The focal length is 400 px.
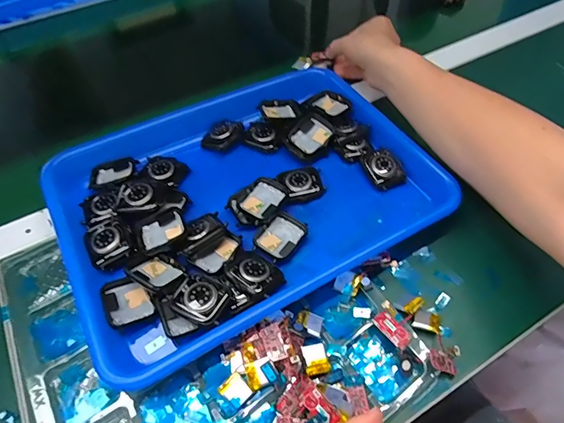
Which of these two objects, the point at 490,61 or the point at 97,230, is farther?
the point at 490,61

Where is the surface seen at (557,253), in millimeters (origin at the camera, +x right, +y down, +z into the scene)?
(197, 30, 284)

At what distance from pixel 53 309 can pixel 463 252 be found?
0.37 meters

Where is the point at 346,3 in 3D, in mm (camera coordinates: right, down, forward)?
(239, -767, 1486)

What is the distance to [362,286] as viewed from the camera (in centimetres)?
33.2

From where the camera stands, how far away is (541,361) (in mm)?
639

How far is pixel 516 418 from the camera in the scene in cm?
65.4

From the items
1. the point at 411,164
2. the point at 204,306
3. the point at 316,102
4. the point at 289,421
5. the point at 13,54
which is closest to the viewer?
the point at 289,421

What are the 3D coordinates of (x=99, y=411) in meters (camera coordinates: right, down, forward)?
(-0.131, 0.144, 0.294)

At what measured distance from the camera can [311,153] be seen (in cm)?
40.4

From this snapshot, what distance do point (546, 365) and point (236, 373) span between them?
58.1 cm

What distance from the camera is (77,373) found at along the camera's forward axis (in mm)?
312

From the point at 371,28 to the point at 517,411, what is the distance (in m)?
0.64

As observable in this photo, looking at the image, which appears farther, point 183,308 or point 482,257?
point 482,257

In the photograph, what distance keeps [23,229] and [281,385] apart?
28.5 cm

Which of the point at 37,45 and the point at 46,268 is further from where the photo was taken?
the point at 37,45

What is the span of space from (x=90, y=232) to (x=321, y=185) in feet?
0.68

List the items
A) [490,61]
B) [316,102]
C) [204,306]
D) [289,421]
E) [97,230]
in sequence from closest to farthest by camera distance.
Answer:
[289,421], [204,306], [97,230], [316,102], [490,61]

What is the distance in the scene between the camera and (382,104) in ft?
1.43

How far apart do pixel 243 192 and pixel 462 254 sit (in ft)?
0.72

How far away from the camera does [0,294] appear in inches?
13.74

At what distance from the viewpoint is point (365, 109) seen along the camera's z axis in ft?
1.41

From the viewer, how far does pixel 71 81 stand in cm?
105.8
